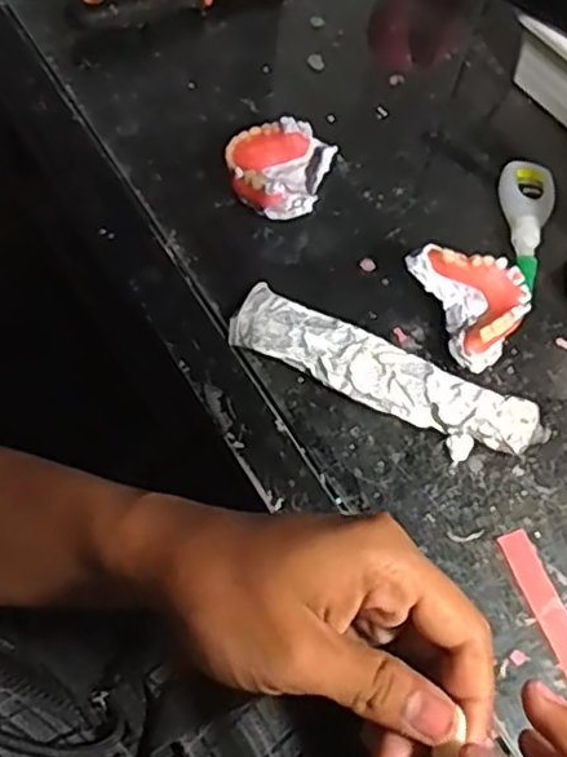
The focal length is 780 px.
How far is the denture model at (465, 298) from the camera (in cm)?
45.4
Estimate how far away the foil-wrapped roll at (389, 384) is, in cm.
43.0
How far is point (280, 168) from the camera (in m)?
0.482
